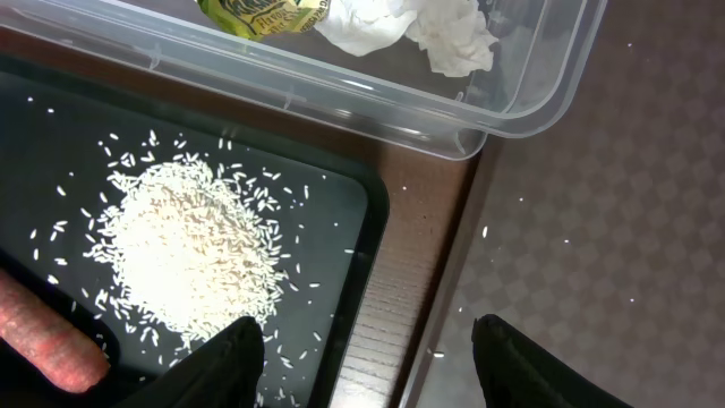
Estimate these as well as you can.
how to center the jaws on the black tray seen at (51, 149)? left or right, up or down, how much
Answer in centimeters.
left: 19.4, up: 0.4

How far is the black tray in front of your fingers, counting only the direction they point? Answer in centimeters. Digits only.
14.7

